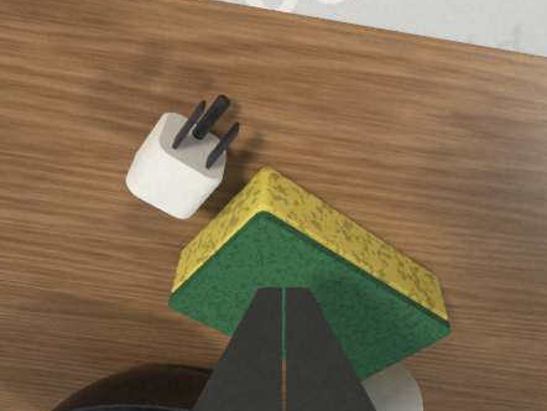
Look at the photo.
What is the distance between the camera and the spot at pixel (354, 201)?
0.201 metres
I'm wondering how far the plug at (182, 164) is from the sponge at (317, 256).
0.058 metres
Need depth of the sponge at (317, 256) from the camera.
0.177 metres
Report the depth value at the plug at (182, 164).
0.160 metres
